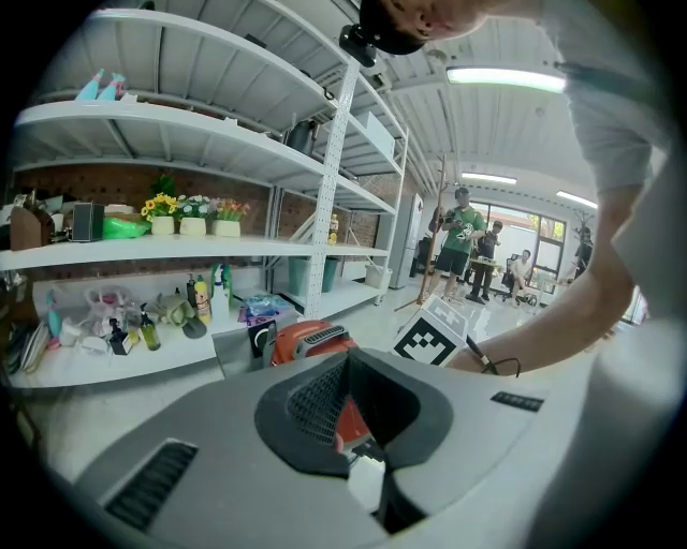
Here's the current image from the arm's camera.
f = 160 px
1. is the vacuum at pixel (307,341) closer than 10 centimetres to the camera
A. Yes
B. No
B
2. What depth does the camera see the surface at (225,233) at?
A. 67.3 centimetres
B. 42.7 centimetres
A
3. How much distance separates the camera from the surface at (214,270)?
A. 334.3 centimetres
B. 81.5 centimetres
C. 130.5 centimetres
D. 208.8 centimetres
B
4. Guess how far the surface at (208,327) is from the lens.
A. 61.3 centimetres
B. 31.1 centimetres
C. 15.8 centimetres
A
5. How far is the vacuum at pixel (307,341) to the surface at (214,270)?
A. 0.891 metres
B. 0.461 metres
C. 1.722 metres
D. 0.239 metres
A
